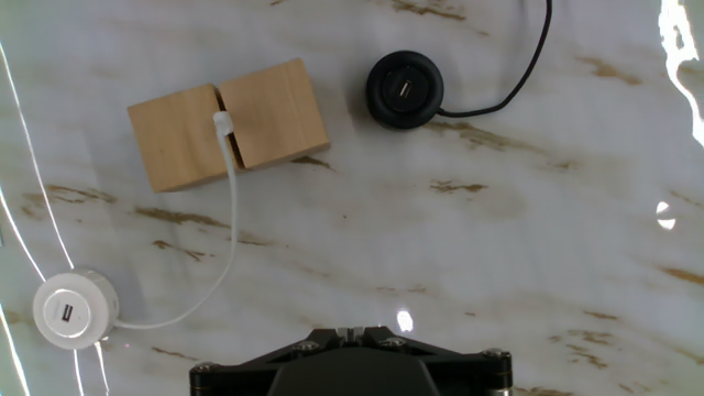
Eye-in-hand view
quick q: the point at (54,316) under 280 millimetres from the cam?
no

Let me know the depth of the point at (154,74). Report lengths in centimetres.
approx. 39.3 centimetres

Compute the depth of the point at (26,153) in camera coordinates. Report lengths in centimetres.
approx. 39.3 centimetres

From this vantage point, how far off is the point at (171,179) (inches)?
approx. 13.3 inches

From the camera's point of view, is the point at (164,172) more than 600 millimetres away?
no

